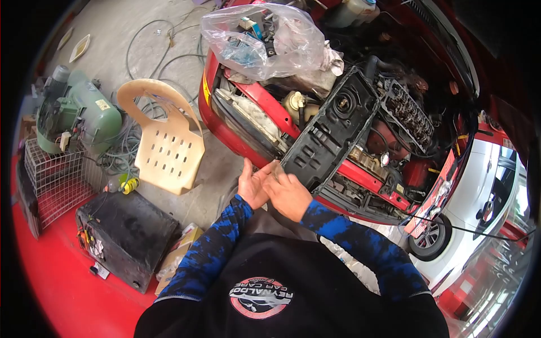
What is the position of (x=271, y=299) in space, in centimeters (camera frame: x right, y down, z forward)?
(-0.6, 15.0, 18.2)

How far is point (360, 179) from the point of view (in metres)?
0.585

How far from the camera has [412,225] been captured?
698 mm

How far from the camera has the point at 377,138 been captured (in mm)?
681

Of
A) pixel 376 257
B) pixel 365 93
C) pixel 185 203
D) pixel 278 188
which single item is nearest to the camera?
pixel 376 257

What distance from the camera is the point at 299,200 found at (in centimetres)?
38.5

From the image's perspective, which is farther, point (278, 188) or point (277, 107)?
point (277, 107)

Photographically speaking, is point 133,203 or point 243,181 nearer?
point 243,181

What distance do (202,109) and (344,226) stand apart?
60.9cm

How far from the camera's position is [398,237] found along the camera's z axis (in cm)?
190.2

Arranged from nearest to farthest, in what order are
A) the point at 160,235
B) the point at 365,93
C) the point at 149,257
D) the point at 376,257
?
the point at 376,257 → the point at 365,93 → the point at 149,257 → the point at 160,235

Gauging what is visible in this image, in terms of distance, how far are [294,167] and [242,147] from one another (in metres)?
0.230

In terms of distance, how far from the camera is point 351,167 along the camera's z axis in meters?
0.567

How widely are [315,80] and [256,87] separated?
171 mm

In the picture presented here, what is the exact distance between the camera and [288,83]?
48.3 cm

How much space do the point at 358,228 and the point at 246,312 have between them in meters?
0.284

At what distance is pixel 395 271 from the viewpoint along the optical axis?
244mm

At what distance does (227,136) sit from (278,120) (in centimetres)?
23.1

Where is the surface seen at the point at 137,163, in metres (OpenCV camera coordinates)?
(-0.730, -0.092, 0.699)

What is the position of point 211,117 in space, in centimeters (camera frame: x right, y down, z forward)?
(-23.7, -23.2, 57.8)

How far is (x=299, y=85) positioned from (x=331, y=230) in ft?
1.370

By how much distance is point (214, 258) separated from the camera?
35.0 cm
